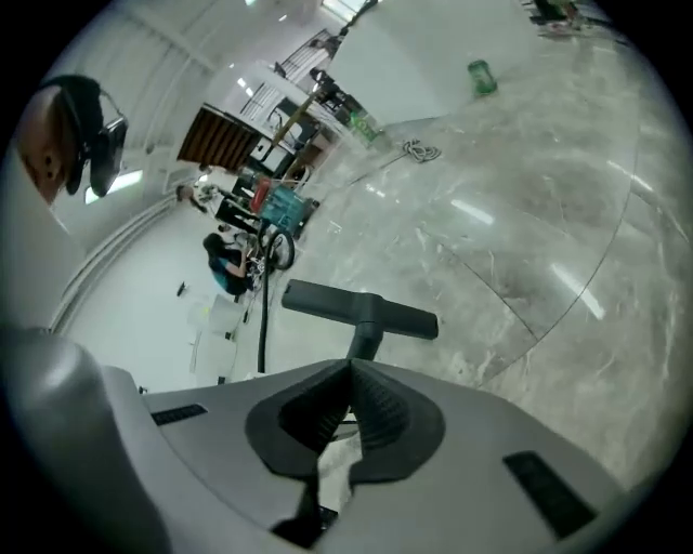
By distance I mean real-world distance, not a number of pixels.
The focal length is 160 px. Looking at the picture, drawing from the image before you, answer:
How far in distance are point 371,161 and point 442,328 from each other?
91.3 centimetres

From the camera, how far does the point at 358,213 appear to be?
2.209 ft

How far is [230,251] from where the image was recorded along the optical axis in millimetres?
1599

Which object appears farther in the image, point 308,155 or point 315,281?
point 308,155

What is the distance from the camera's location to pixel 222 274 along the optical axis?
159.4 centimetres

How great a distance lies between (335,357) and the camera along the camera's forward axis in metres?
0.466

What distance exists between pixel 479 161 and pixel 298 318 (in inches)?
34.53

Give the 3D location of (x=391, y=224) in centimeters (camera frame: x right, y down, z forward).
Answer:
(13.3, -17.5, 50.1)

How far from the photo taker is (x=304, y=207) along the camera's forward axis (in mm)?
1132

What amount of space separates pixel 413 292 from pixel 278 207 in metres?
1.085

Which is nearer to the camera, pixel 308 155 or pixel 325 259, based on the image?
pixel 325 259

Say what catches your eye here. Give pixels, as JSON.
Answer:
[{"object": "black T-shaped nozzle", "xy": [363, 307]}]

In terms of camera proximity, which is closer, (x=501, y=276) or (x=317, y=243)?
(x=501, y=276)

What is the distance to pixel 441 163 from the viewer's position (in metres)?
0.430

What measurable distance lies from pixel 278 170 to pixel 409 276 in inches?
165.65

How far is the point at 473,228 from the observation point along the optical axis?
0.302 metres

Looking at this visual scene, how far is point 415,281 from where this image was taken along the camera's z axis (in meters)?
0.369

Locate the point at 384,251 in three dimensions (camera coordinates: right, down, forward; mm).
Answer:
(105, -83, 478)
